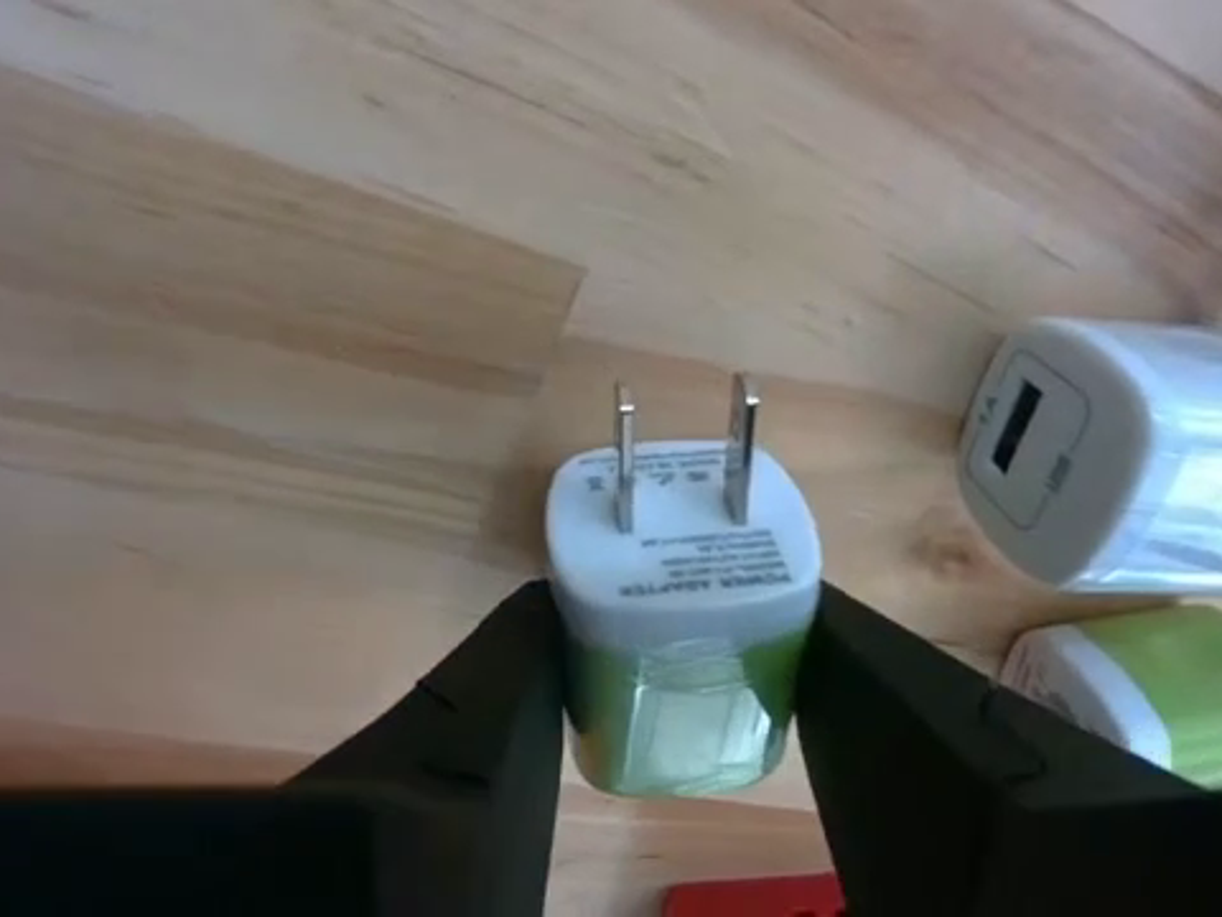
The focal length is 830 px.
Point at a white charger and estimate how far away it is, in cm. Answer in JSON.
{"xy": [1179, 467], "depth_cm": 8.4}
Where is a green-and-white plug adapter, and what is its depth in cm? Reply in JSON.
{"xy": [683, 543], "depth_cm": 8.7}
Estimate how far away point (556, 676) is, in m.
0.085
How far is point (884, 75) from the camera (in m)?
0.083
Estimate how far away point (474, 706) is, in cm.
6.9
